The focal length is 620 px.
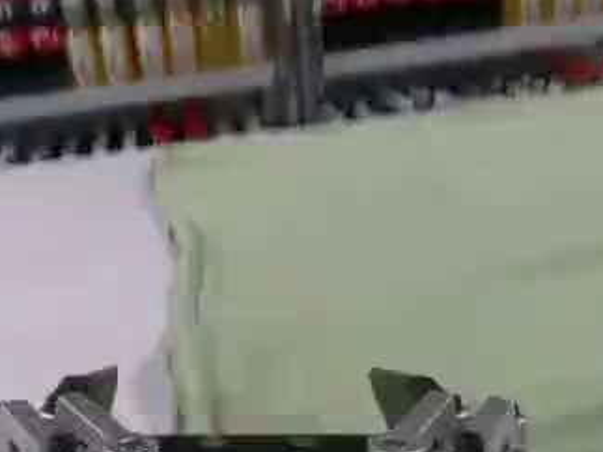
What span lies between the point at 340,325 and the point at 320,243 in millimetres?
85

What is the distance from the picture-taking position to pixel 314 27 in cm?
124.6

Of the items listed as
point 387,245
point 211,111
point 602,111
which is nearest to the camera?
point 387,245

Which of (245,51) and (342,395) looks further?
(245,51)

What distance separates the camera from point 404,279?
1.158 feet

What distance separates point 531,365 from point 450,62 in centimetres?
126.2

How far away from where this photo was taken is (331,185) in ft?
1.54

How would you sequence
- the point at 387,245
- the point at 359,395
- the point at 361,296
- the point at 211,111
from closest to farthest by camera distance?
the point at 359,395 < the point at 361,296 < the point at 387,245 < the point at 211,111

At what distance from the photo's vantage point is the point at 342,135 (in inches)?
22.28

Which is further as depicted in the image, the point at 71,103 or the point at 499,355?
the point at 71,103

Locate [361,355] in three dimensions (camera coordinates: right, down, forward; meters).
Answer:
(0.027, 0.061, 0.296)

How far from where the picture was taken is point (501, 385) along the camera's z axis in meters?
0.28

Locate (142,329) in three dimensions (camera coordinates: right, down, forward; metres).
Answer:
(-0.084, 0.055, 0.318)

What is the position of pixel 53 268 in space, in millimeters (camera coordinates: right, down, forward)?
(-159, 27, 377)

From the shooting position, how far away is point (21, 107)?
45.34 inches

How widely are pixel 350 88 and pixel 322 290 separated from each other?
43.88 inches

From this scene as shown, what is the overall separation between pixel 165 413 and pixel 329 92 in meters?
1.19

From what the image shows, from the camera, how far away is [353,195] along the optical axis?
0.45 m

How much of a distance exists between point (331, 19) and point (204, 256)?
3.322ft

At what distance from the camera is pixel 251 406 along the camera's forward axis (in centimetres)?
26.9

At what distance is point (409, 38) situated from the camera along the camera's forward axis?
4.292 feet

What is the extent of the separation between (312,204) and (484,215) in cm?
11.2

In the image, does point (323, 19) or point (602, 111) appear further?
point (323, 19)
